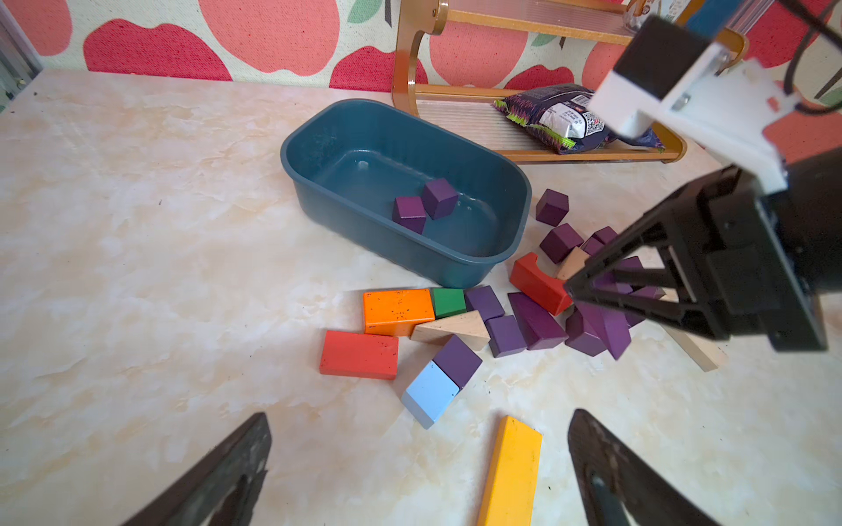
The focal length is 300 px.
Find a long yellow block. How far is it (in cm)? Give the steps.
Pixel: (511, 470)
Edge pixels: (489, 470), (537, 478)
Span in pixels = sqrt((537 - 489)^2 + (478 - 470)^2) = 49 px
Actual span ≈ 3.4 cm
Depth = focal length * actual span / span in pixels = 300 * 3.4 / 49 = 20.8 cm
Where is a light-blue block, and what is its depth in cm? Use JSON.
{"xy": [430, 395], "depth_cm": 21.3}
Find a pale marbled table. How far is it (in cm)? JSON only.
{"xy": [137, 229], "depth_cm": 27.7}
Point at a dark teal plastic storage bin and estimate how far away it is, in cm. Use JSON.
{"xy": [387, 248], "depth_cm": 28.7}
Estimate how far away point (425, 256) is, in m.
0.267
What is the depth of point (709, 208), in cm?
13.3
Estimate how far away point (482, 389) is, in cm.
25.2
